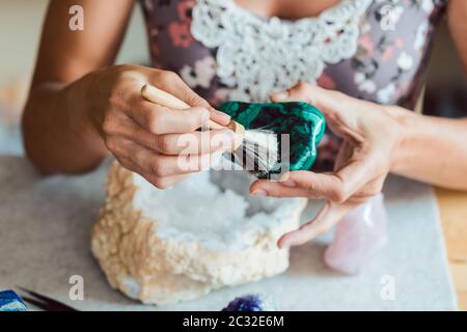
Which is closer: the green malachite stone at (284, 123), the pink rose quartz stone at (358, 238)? The green malachite stone.
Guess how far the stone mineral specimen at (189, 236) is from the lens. 95.8 centimeters.
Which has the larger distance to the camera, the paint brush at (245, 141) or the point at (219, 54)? The point at (219, 54).
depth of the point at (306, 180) 90.2 centimeters.
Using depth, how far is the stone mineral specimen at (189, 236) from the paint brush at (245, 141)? 12.3 centimeters.
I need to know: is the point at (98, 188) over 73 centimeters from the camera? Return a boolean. True
